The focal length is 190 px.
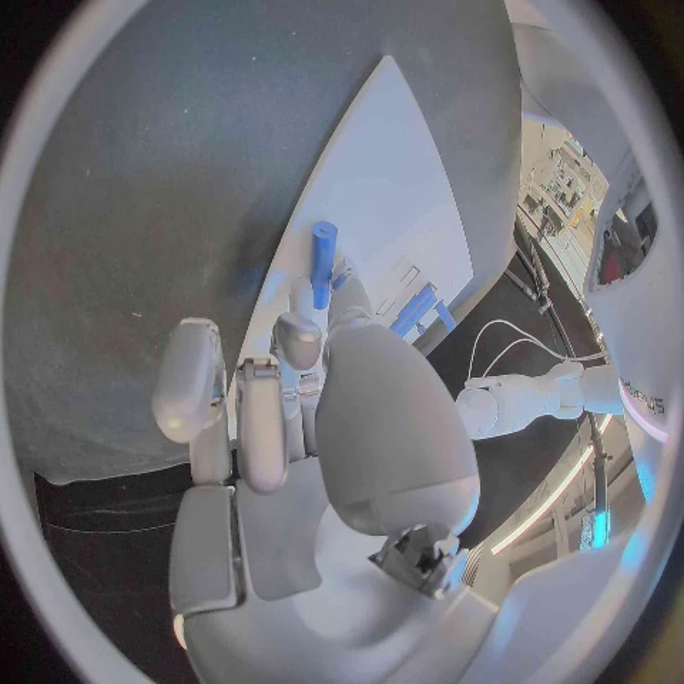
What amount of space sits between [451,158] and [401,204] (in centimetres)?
5.7

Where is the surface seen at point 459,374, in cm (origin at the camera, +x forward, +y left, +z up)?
(70.2, -51.5, -10.8)

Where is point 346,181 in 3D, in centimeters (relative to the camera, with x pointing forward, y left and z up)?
(9.2, -0.6, 7.0)

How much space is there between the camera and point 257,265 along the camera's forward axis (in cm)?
10.7

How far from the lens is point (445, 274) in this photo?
24.5 centimetres

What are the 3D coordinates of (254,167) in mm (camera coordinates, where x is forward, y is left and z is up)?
(68, 36, 62)

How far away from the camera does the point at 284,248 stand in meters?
0.102

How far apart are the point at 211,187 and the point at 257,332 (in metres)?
0.091

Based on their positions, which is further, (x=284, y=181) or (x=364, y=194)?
(x=364, y=194)

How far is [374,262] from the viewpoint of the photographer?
15.2 cm

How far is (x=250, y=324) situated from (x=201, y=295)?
0.135 ft

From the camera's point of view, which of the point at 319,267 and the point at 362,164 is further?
the point at 319,267

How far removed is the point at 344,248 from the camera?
0.413ft

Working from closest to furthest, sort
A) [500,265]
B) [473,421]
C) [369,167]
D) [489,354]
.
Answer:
[369,167]
[473,421]
[500,265]
[489,354]

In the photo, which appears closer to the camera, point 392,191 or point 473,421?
point 392,191

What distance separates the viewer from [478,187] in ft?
0.483

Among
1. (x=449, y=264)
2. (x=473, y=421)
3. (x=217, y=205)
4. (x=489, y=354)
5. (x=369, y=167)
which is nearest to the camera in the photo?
(x=217, y=205)

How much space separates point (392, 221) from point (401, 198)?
15mm

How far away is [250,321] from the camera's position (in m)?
0.134

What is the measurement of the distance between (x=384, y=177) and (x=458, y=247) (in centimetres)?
17.2

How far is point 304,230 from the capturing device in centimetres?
10.1

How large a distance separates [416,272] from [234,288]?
0.164 metres

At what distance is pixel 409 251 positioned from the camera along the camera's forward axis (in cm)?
16.5
